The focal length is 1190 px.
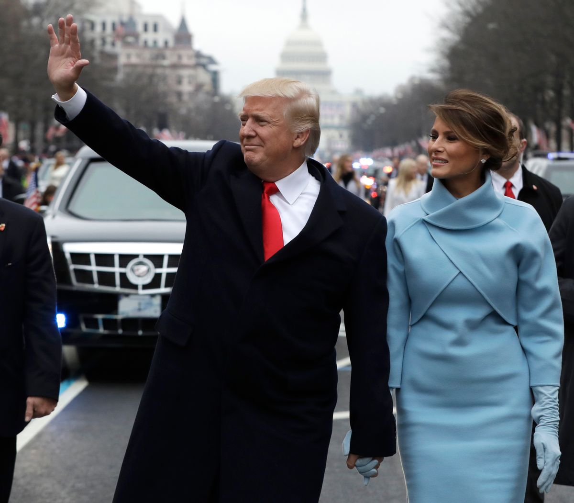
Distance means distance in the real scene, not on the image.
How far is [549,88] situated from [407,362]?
4311 cm

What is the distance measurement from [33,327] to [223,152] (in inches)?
43.6

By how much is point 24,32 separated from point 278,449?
155 feet

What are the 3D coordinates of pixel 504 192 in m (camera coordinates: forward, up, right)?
(6.20, 0.31, 1.14)

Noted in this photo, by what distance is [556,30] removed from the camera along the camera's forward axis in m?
35.9

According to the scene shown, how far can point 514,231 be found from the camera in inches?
152

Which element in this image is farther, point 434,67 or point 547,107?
point 434,67

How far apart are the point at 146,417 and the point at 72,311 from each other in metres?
5.17

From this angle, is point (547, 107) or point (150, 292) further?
point (547, 107)

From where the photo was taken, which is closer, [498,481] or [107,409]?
[498,481]

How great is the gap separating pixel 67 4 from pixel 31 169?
32467 mm

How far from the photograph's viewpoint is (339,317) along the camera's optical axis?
381 cm

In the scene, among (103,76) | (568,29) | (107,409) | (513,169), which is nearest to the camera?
(513,169)

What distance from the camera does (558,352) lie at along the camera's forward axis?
3787mm

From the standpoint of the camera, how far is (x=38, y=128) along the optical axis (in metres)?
71.9

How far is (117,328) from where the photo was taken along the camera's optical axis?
8.58 meters

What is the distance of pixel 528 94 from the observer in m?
48.3

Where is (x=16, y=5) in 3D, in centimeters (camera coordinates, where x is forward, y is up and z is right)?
(4897, 1012, -1117)

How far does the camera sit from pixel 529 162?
16.2 metres

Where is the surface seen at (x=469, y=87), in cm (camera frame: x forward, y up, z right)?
(5100, 705, 786)

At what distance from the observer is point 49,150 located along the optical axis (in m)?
53.9

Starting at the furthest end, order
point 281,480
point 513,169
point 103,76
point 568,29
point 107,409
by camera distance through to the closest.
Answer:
point 103,76 > point 568,29 > point 107,409 > point 513,169 > point 281,480

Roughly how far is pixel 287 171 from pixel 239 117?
22 cm
